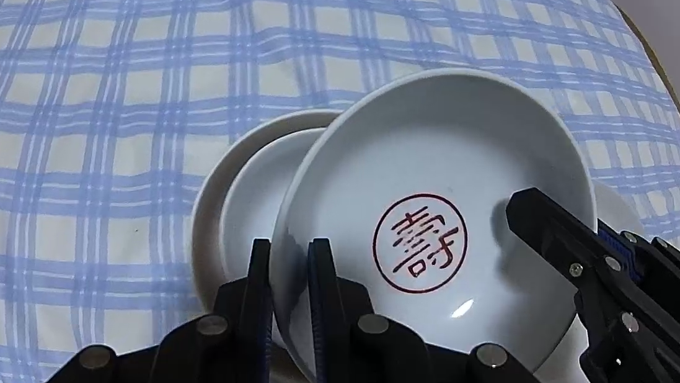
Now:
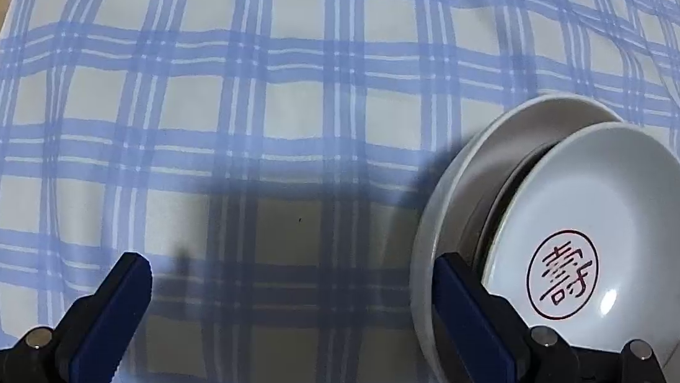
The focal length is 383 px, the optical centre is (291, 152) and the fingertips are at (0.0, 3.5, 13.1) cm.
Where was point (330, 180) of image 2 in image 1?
[155, 201]
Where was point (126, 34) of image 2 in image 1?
[26, 108]
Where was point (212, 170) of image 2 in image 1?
[78, 199]
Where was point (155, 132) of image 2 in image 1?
[43, 175]
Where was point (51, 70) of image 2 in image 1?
out of view
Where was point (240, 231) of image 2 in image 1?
[96, 240]
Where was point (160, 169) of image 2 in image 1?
[45, 200]
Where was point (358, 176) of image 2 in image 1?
[174, 197]
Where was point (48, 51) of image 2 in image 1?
out of view
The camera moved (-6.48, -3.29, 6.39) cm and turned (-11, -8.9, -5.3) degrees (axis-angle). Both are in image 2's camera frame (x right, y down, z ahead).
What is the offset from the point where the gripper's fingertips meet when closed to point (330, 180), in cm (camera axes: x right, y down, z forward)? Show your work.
Same point in image 1: (155, 201)
Lens distortion: too large to triangulate
Depth ~ 17.0 cm
Right of the camera = (x - centre x) * depth / focal length = (330 - 291) * 17.0 / 383 = 1.7 cm
Down from the camera = (y - centre y) * depth / focal length = (180 - 152) * 17.0 / 383 = 1.2 cm
From the fingertips = (right, down, depth) - fingertips = (1.7, 1.2, 17.0) - (0.0, 3.5, 13.1) = (1.7, -2.3, 3.9) cm
Is that point where the fingertips would close? no
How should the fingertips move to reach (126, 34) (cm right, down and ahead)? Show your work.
Same point in image 1: (26, 108)
Lens distortion: too large to triangulate
Depth ~ 18.6 cm
Right of the camera ~ -8.9 cm
Down from the camera ~ -6.4 cm
From the fingertips = (right, down, depth) - fingertips = (-8.9, -6.4, 18.6) - (0.0, 3.5, 13.1) = (-8.9, -9.9, 5.5) cm
Is that point where the fingertips would close? no
